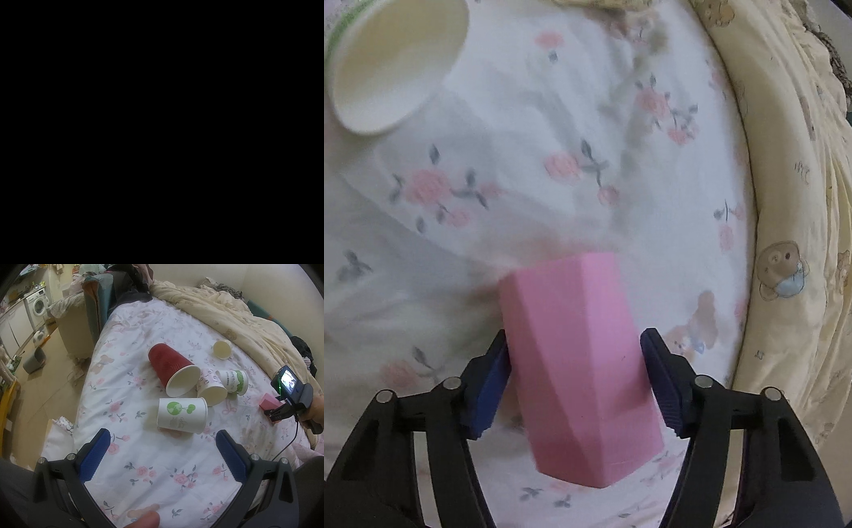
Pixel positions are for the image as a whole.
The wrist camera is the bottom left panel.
measured distance the small cream cup located at 221,349 to the green-lettered paper cup located at 235,381 - 17 centimetres.
the white patterned cup located at 211,390 depth from viewpoint - 24 centimetres.
the small cream cup located at 221,349 depth (from camera) - 39 centimetres.
camera depth of the green-lettered paper cup located at 235,381 - 28 centimetres.
